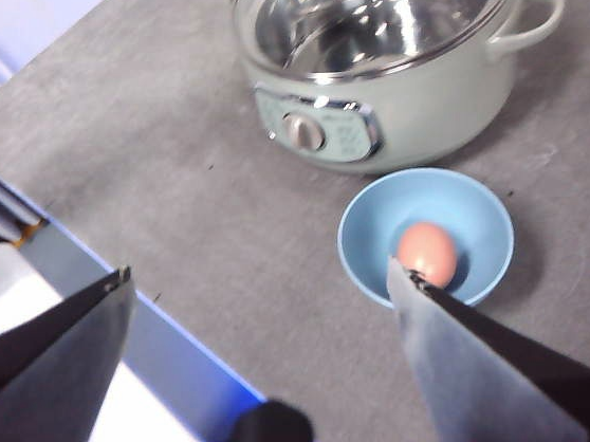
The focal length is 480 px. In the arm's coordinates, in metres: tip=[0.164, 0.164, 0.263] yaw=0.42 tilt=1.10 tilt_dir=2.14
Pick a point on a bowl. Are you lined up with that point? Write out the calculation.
Bowl: pixel (362, 241)
Spot straight below the gripper: below the picture
Gap right in the picture ≈ 0.021 m
Gap up in the picture ≈ 0.150 m
Picture right, in the arm's axes = (cos(yaw), sin(yaw)) = (cos(0.42), sin(0.42)) = (0.913, 0.408)
Picture up, in the arm's axes = (-sin(yaw), cos(yaw)) = (-0.408, 0.913)
Move = gap right × picture right + gap up × picture up = 0.021 × (0.913, 0.408) + 0.150 × (-0.408, 0.913) = (-0.042, 0.146) m
New position = tip + move = (0.164, 0.164) + (-0.042, 0.146) = (0.122, 0.310) m
Distance to move = √((-0.042)² + 0.146²) = 0.152 m
Lined up (within 0.02 m)? 0.152 ≥ 0.02, so no
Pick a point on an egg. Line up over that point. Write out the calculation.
Egg: pixel (427, 247)
Spot straight below the gripper: below the picture
Gap right in the picture ≈ 0.069 m
Gap up in the picture ≈ 0.130 m
Picture right, in the arm's axes = (cos(yaw), sin(yaw)) = (cos(0.42), sin(0.42)) = (0.913, 0.408)
Picture up, in the arm's axes = (-sin(yaw), cos(yaw)) = (-0.408, 0.913)
Move = gap right × picture right + gap up × picture up = 0.069 × (0.913, 0.408) + 0.130 × (-0.408, 0.913) = (0.010, 0.147) m
New position = tip + move = (0.164, 0.164) + (0.010, 0.147) = (0.174, 0.311) m
Distance to move = √(0.010² + 0.147²) = 0.147 m
Lined up already (within 0.02 m)? 0.147 ≥ 0.02, so no
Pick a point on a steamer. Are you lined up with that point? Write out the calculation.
Steamer: pixel (394, 124)
Spot straight below the gripper: below the picture
Gap right in the picture ≈ 0.063 m
Gap up in the picture ≈ 0.216 m
Picture right, in the arm's axes = (cos(yaw), sin(yaw)) = (cos(0.42), sin(0.42)) = (0.913, 0.408)
Picture up, in the arm's axes = (-sin(yaw), cos(yaw)) = (-0.408, 0.913)
Move = gap right × picture right + gap up × picture up = 0.063 × (0.913, 0.408) + 0.216 × (-0.408, 0.913) = (-0.031, 0.223) m
New position = tip + move = (0.164, 0.164) + (-0.031, 0.223) = (0.133, 0.387) m
Distance to move = √((-0.031)² + 0.223²) = 0.225 m
Lined up (within 0.02 m)? 0.225 ≥ 0.02, so no
